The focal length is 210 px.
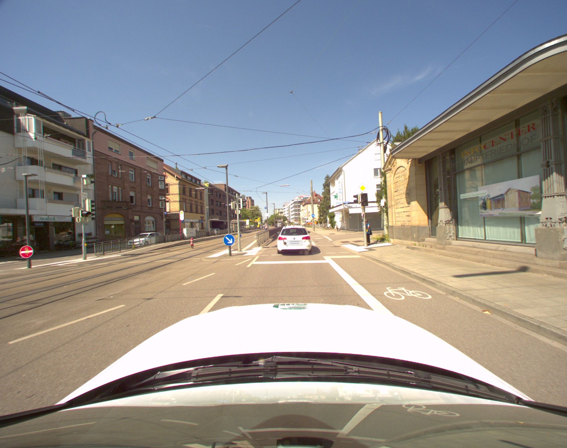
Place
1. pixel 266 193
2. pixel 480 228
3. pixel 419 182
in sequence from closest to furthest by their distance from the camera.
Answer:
pixel 480 228, pixel 419 182, pixel 266 193

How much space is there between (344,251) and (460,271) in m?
5.72

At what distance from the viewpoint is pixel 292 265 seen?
7.89 m

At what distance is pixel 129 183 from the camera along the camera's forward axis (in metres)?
31.0

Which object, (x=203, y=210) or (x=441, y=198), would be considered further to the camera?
(x=203, y=210)

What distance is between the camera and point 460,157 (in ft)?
26.4

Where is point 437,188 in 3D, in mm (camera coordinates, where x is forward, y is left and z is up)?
(8805, -6239, 1415)

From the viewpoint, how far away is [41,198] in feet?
68.0

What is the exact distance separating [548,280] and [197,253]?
1470 cm

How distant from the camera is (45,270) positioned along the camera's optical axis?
9.98m

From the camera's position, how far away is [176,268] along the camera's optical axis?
851cm

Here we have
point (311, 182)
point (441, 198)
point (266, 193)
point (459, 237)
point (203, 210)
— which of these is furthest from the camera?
point (203, 210)

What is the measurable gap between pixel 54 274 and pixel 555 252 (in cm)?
1644

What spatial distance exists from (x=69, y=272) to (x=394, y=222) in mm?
15862

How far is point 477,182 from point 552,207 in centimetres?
200

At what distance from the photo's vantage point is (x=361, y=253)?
1008 centimetres

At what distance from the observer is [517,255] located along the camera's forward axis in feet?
18.2

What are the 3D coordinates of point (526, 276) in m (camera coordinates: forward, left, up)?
(4.63, -5.21, -1.15)

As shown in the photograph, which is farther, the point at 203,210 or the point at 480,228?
the point at 203,210

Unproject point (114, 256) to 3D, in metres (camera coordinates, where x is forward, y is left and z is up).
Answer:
(14.50, 11.82, -2.27)

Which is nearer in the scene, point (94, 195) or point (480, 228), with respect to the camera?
point (480, 228)

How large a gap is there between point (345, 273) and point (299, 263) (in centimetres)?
217

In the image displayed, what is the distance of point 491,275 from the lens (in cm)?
496
